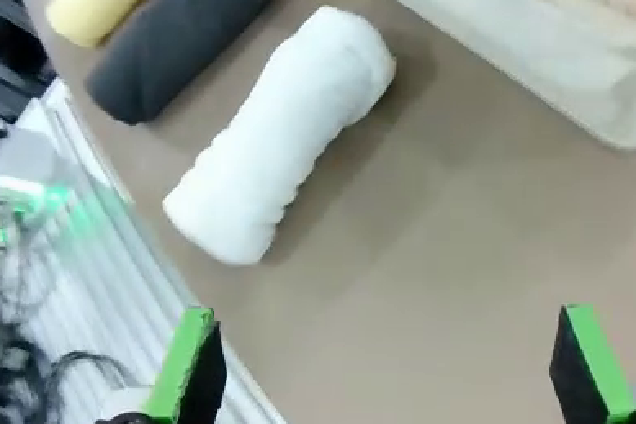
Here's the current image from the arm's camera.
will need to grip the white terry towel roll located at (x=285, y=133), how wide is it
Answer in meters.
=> ~0.069m
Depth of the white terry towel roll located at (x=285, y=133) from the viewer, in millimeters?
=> ~422mm
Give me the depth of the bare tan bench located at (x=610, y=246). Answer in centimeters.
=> ~38.2cm
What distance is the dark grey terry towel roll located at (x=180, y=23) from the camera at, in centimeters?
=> ~51.4cm
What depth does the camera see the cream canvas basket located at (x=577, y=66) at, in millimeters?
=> ~324mm
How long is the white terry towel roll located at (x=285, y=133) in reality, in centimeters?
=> ~20.9cm
